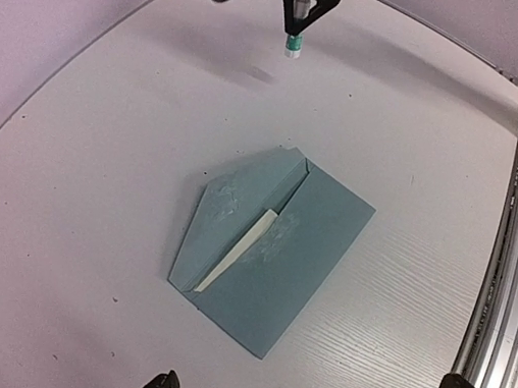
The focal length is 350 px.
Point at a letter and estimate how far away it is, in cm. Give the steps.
Location: (236, 251)
Edge pixels: (195, 292), (275, 212)
Span in the image = sqrt((275 - 195)**2 + (292 - 212)**2) = 113 px
Physical span ~ 12.6 cm
Distance from the camera = focal length * physical span / span in the image = 350 * 12.6 / 113 = 39.0 cm
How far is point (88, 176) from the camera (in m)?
0.369
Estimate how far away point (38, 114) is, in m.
0.387
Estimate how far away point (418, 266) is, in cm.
40.4
